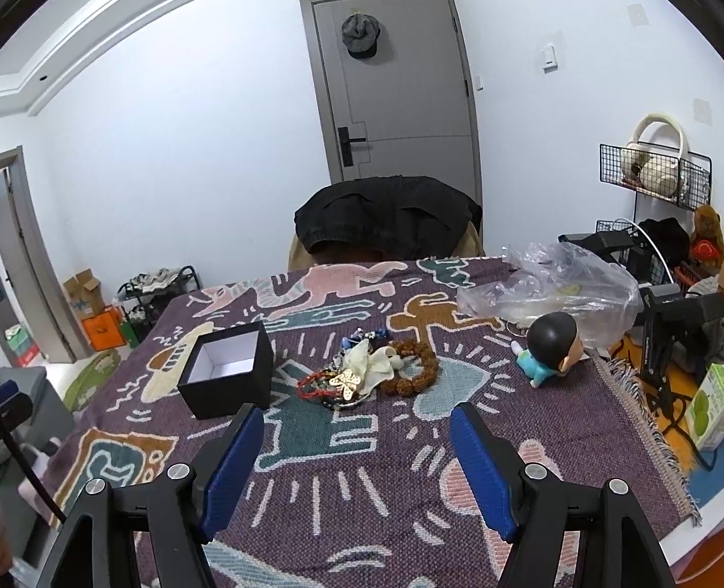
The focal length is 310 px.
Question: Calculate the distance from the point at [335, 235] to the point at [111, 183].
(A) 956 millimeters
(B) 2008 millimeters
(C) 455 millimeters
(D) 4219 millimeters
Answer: (B) 2008 millimeters

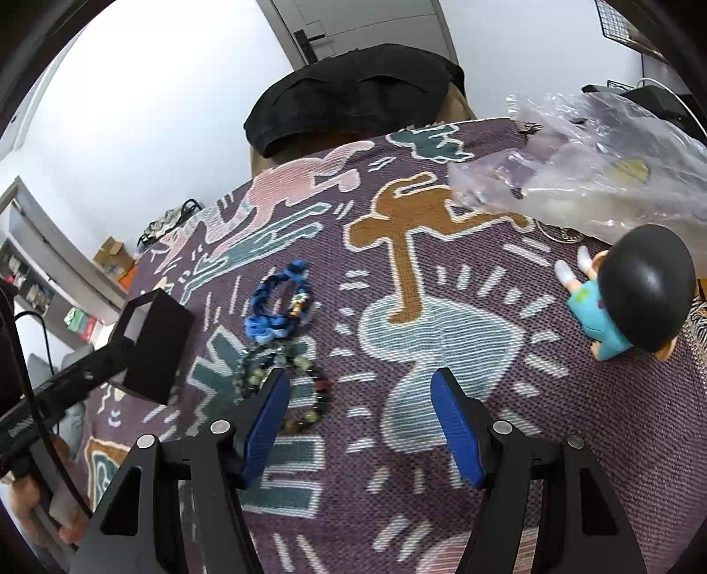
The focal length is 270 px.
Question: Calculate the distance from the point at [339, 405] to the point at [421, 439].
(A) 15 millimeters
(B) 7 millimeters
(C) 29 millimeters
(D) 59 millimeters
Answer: (D) 59 millimeters

